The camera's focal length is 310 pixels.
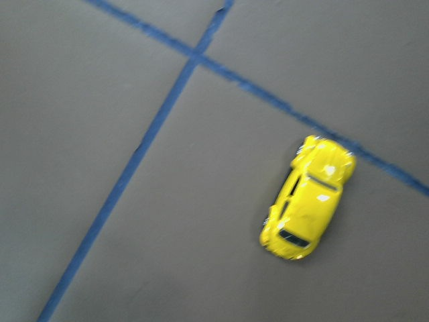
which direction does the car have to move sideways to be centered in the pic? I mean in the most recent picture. Left.
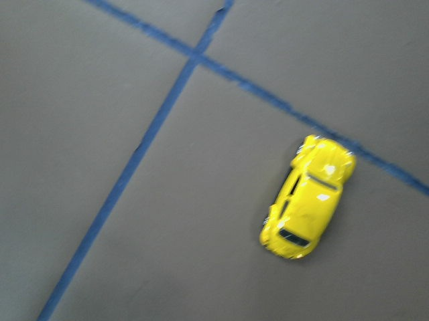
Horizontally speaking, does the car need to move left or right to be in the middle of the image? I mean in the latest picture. Left.
